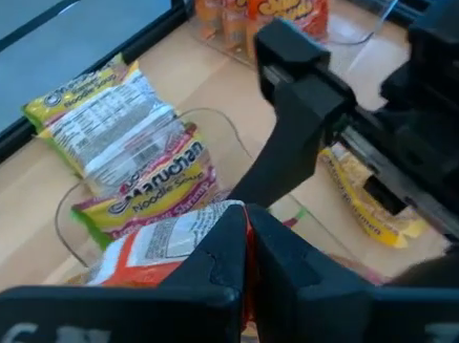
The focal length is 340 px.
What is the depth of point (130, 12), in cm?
180.0
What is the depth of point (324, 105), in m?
0.15
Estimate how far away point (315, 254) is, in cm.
7.1
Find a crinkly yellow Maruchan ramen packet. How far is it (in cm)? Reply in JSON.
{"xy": [170, 187], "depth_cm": 29.3}
